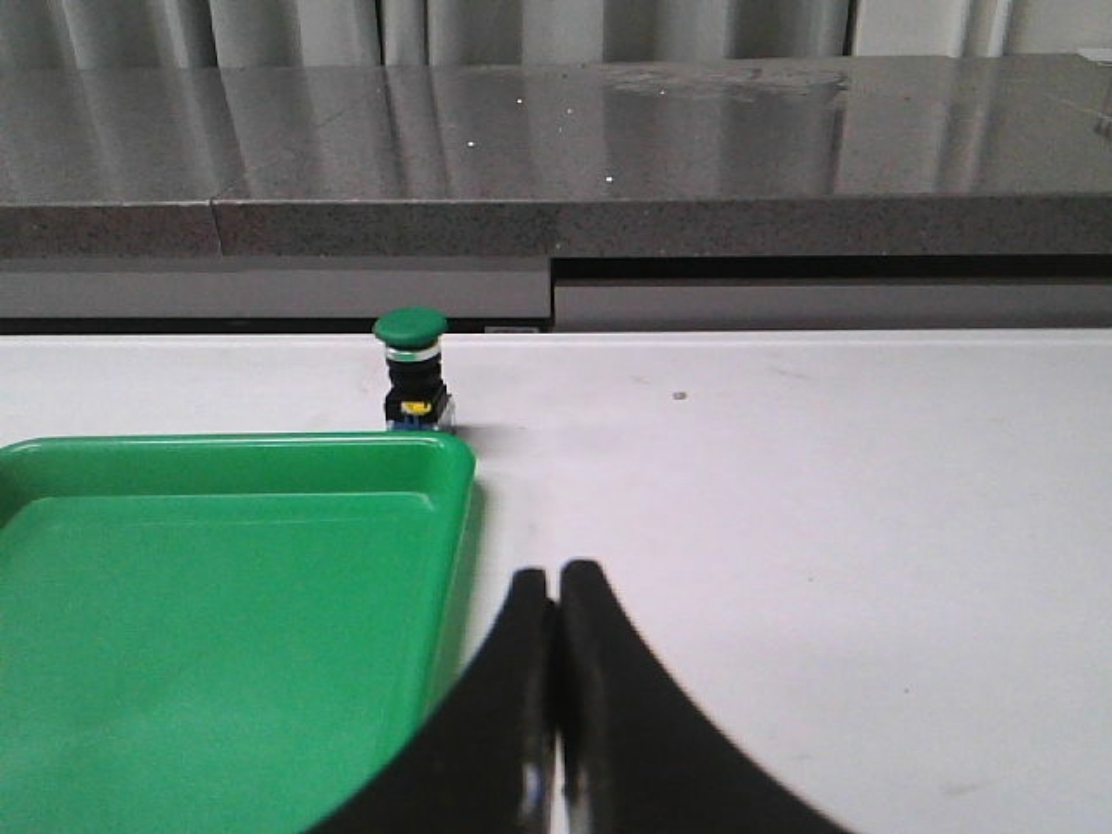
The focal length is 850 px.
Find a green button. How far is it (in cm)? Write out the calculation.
Position in the image: (410, 329)
Opposite edges: (374, 327), (445, 327)
Span in pixels = 445 - 374 = 71 px
True span ≈ 3.6 cm
Distance from the camera = focal length * true span / span in pixels = 850 * 3.6 / 71 = 43.1 cm
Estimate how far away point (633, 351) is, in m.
0.576
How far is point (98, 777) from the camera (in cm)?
29.9
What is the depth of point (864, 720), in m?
0.316
